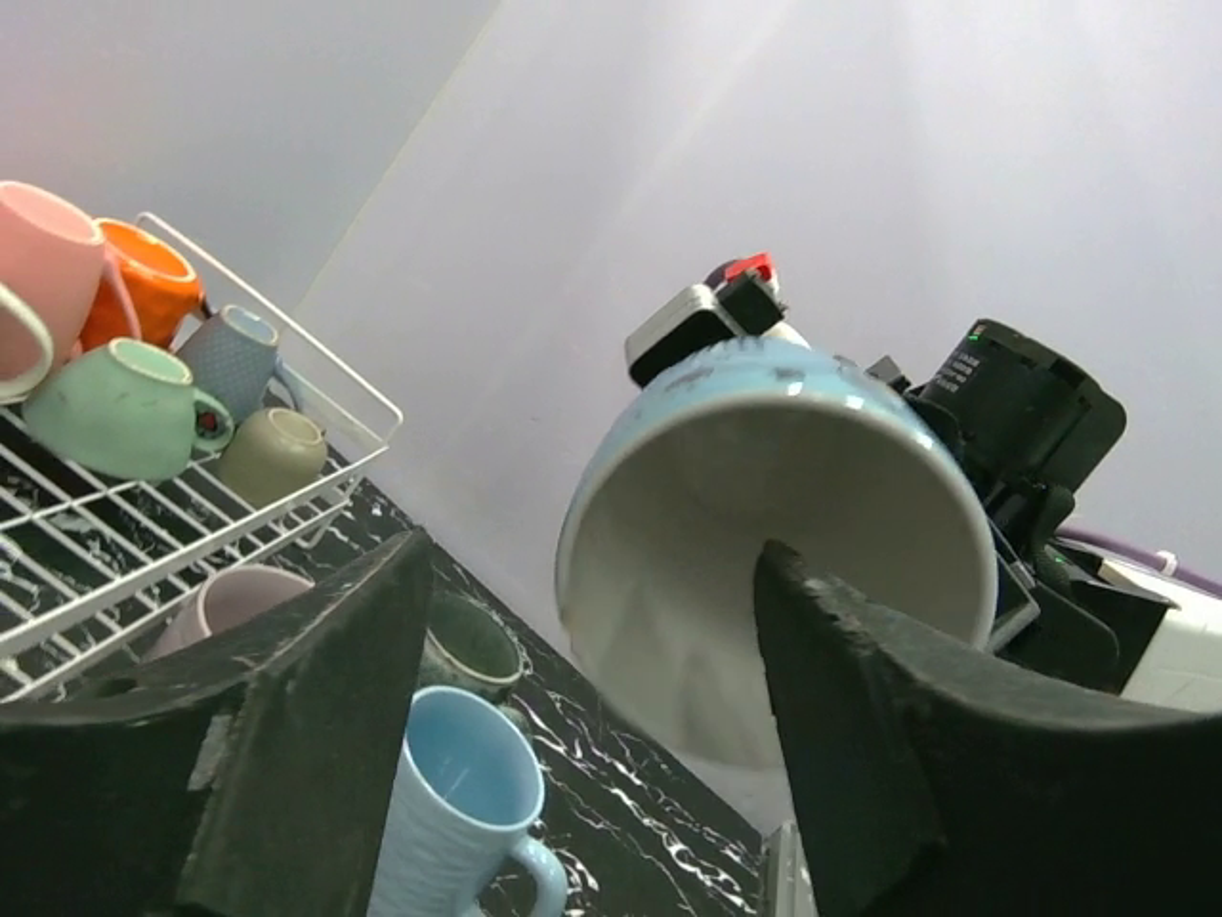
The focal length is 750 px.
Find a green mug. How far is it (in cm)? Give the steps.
Pixel: (125, 411)
Opposite edges: (73, 362), (174, 474)
Apparent size = √((174 - 73)² + (474 - 362)²) = 151 px
Real size ≈ 8.5 cm
Depth = focal length × real size / apparent size = 750 × 8.5 / 151 = 42.2 cm
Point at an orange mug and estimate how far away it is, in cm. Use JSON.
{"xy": [163, 285], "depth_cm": 50.5}
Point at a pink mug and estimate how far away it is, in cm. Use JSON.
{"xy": [58, 258], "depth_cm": 42.2}
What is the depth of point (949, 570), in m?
0.139
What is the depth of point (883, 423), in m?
0.126
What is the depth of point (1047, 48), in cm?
59.9
